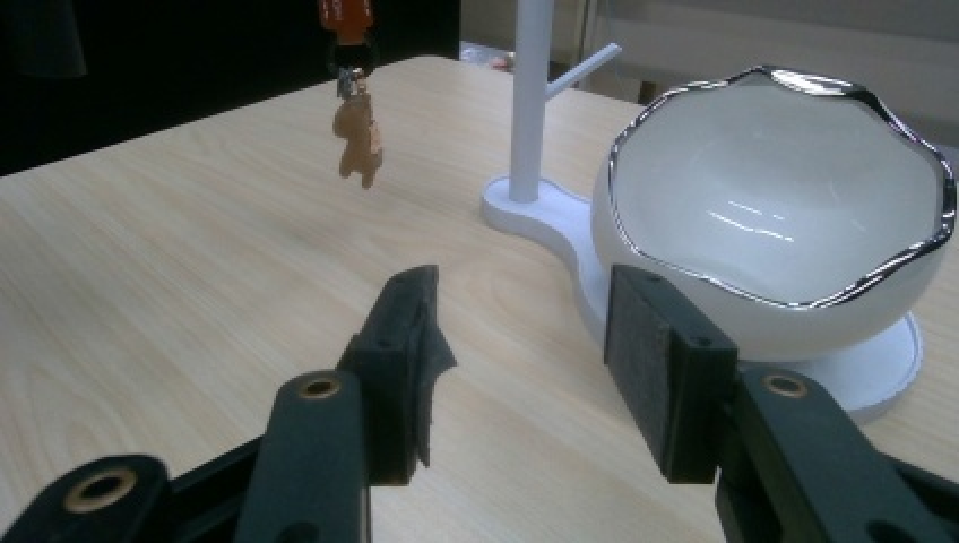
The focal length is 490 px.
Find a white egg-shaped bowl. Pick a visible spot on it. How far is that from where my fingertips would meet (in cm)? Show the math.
Where the fingertips would meet: at (517, 299), depth ≈ 11.2 cm
White egg-shaped bowl: at (774, 195), depth ≈ 24.4 cm
Ahead = object depth − fingertip depth = 24.4 − 11.2 = 13.2 cm
Right of the fingertips ≈ 13.9 cm
Down from the fingertips ≈ -4.4 cm
Total distance = √(ahead² + right² + down²) = √(13.2² + 13.9² + (-4.4)²) = 19.7 cm
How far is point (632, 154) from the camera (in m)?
0.235
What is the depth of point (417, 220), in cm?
33.8
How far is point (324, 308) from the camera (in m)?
0.266
